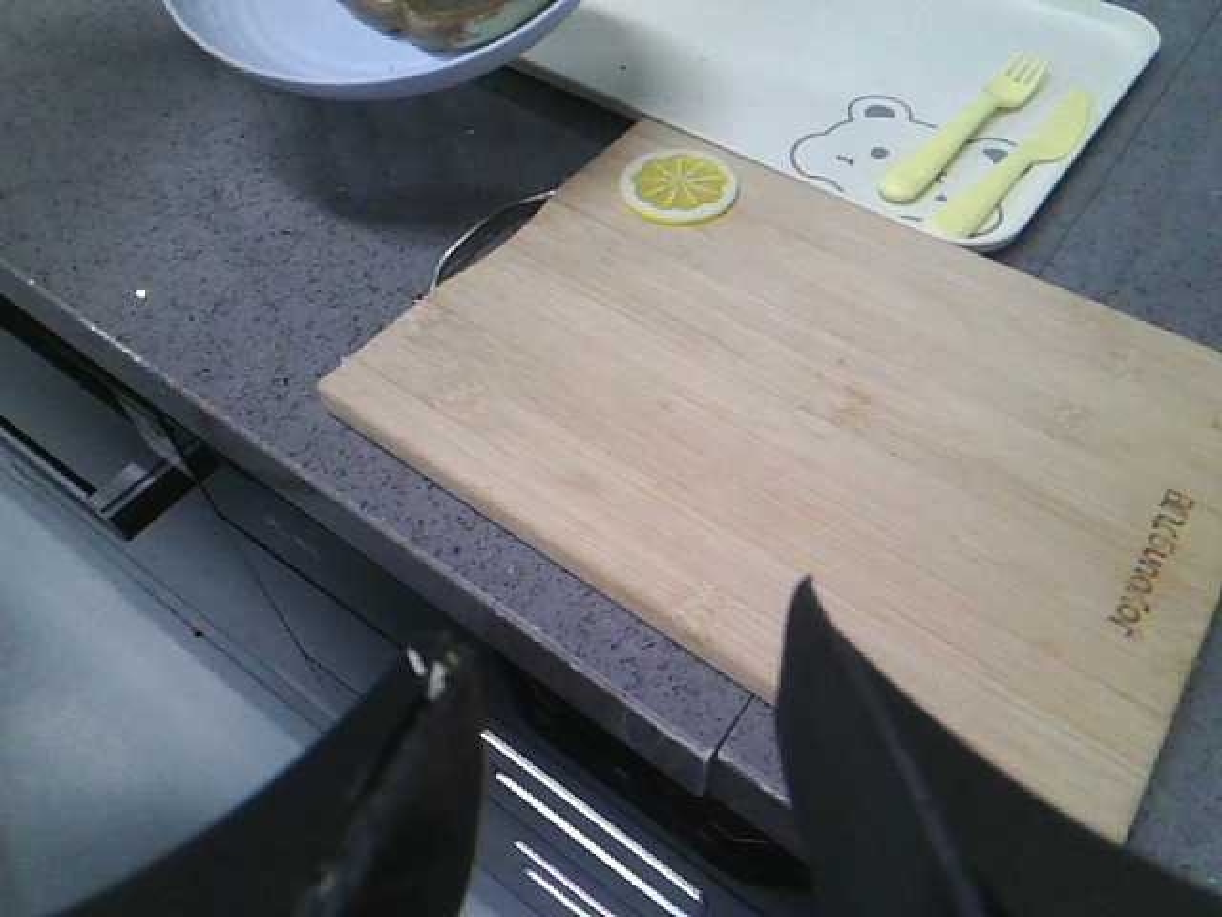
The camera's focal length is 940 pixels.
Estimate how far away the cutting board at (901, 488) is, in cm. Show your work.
Real span ≈ 32.4 cm
Edges: (431, 296), (1208, 614)
Apparent span = √((1208 − 431)² + (614 − 296)²) = 840 px
Distance = focal length × real span / apparent span = 940 × 32.4 / 840 = 36.3 cm
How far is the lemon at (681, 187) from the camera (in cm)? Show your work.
Real span ≈ 5.8 cm
Edges: (619, 187), (737, 187)
Apparent span = 737 − 619 = 118 px
Distance = focal length × real span / apparent span = 940 × 5.8 / 118 = 46.2 cm
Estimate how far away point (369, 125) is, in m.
0.527
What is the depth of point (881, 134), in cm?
51.5
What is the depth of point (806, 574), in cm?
33.3
